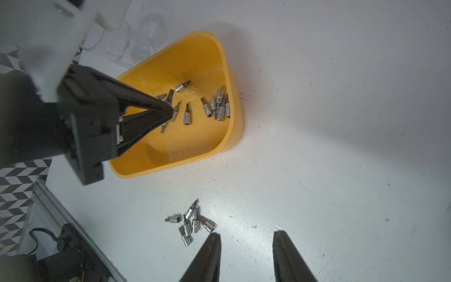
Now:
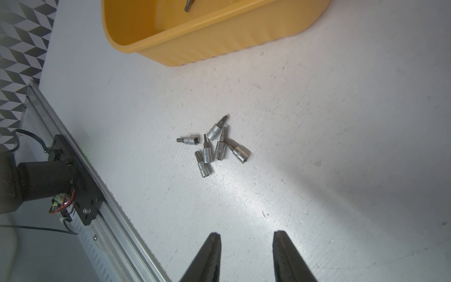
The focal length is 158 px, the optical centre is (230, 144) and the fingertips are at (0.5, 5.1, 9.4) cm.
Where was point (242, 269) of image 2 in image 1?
out of view
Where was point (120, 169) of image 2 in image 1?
[122, 247]
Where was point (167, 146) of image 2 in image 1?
[158, 224]
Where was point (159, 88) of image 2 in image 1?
[149, 182]
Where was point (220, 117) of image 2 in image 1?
[192, 201]
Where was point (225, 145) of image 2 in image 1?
[198, 221]
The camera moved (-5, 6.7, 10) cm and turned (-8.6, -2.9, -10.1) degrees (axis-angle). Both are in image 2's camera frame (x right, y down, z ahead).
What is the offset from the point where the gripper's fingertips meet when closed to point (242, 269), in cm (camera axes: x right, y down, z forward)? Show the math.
In image 1: out of view, so can't triangulate
Depth by eye ≈ 17.3 cm
Right of the camera ≈ 1.3 cm
Down from the camera ≈ 12.8 cm
Offset = (right, down, depth) - fingertips = (1.3, 12.8, 17.3) - (0.5, 5.1, 9.4) = (0.8, 7.7, 7.9) cm
Between the fingers? no
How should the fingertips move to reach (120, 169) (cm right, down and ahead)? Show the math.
In image 1: (122, 247)
Lens distortion: small, but non-square pixels can throw off triangulation
Depth by eye ≈ 25.7 cm
Right of the camera ≈ -18.1 cm
Down from the camera ≈ 3.8 cm
Offset = (right, down, depth) - fingertips = (-18.1, 3.8, 25.7) - (0.5, 5.1, 9.4) = (-18.6, -1.3, 16.3) cm
Between the fingers? no
